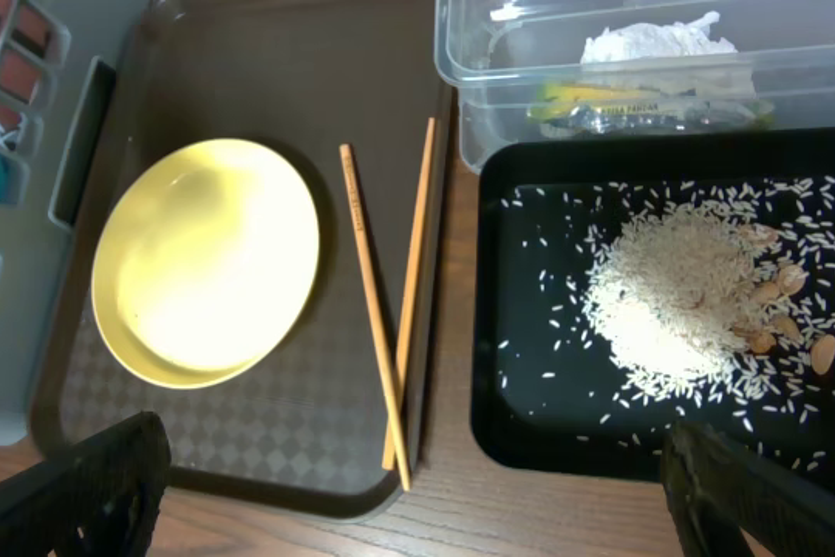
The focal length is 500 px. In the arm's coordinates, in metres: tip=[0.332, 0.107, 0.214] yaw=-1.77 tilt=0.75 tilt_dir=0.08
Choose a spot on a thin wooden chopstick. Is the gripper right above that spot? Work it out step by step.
Thin wooden chopstick: pixel (384, 356)
Spot straight below the gripper: (500, 438)
Error right in the image ≈ -0.071 m
Error up in the image ≈ 0.049 m
Image right, in the arm's axes = (cos(yaw), sin(yaw)) = (cos(-1.77), sin(-1.77)) = (-0.198, -0.980)
Image up, in the arm's axes = (-sin(yaw), cos(yaw)) = (0.980, -0.198)
Move = error right * image right + error up * image up = -0.071 * (-0.198, -0.980) + 0.049 * (0.980, -0.198) = (0.062, 0.060) m
New position = tip + move = (0.332, 0.107) + (0.062, 0.060) = (0.394, 0.167) m
Distance to move = sqrt(0.062^2 + 0.060^2) = 0.086 m
Lined up (within 0.02 m)? 0.086 >= 0.02, so no
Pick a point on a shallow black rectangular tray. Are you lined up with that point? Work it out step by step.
Shallow black rectangular tray: pixel (534, 412)
Spot straight below the gripper: (500, 438)
Error right in the image ≈ 0.020 m
Error up in the image ≈ 0.015 m
Image right, in the arm's axes = (cos(yaw), sin(yaw)) = (cos(-1.77), sin(-1.77)) = (-0.198, -0.980)
Image up, in the arm's axes = (-sin(yaw), cos(yaw)) = (0.980, -0.198)
Move = error right * image right + error up * image up = 0.020 * (-0.198, -0.980) + 0.015 * (0.980, -0.198) = (0.011, -0.023) m
New position = tip + move = (0.332, 0.107) + (0.011, -0.023) = (0.343, 0.084) m
Distance to move = sqrt(0.011^2 + (-0.023)^2) = 0.025 m
Lined up (within 0.02 m)? 0.025 >= 0.02, so no
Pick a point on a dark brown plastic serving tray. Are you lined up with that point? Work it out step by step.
Dark brown plastic serving tray: pixel (297, 76)
Spot straight below the gripper: (500, 438)
Error right in the image ≈ -0.150 m
Error up in the image ≈ 0.276 m
Image right, in the arm's axes = (cos(yaw), sin(yaw)) = (cos(-1.77), sin(-1.77)) = (-0.198, -0.980)
Image up, in the arm's axes = (-sin(yaw), cos(yaw)) = (0.980, -0.198)
Move = error right * image right + error up * image up = -0.150 * (-0.198, -0.980) + 0.276 * (0.980, -0.198) = (0.300, 0.092) m
New position = tip + move = (0.332, 0.107) + (0.300, 0.092) = (0.632, 0.199) m
Distance to move = sqrt(0.300^2 + 0.092^2) = 0.314 m
Lined up (within 0.02 m)? 0.314 >= 0.02, so no
